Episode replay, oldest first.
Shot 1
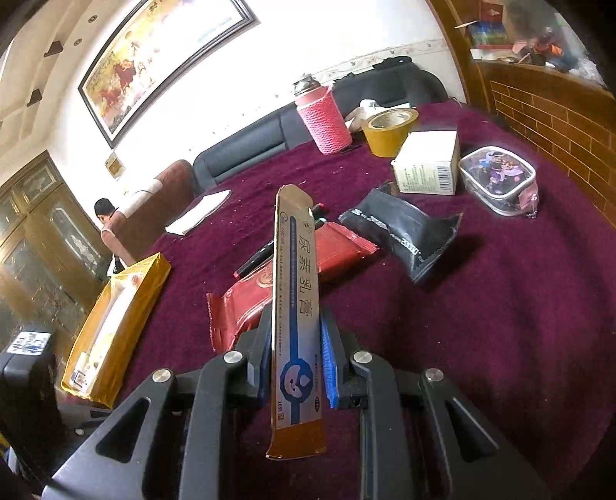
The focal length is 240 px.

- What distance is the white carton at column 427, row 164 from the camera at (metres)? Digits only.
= 0.217
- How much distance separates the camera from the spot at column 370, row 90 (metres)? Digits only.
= 1.129
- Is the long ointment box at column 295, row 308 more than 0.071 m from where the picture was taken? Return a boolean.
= True
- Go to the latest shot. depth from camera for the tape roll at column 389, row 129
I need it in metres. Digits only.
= 0.319
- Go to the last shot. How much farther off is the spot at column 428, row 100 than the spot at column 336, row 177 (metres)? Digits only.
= 0.629
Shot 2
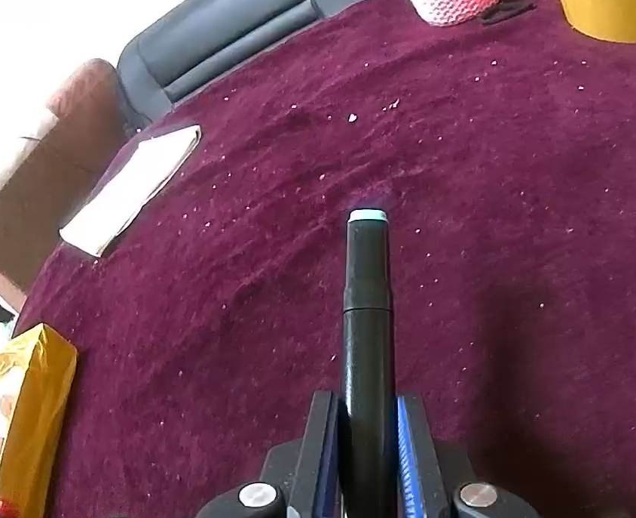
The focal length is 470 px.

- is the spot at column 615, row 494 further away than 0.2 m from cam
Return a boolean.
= False
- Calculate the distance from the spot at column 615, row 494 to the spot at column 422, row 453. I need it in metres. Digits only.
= 0.063
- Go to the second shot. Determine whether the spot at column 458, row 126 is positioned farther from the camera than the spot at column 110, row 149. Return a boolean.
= False
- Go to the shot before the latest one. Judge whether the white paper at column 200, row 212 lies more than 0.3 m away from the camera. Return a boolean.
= True
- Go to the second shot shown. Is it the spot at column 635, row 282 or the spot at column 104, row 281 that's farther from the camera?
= spot at column 104, row 281
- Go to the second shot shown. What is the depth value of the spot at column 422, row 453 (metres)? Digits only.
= 0.083
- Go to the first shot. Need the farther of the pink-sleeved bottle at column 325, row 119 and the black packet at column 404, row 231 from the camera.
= pink-sleeved bottle
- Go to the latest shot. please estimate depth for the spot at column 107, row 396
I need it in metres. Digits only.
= 0.256
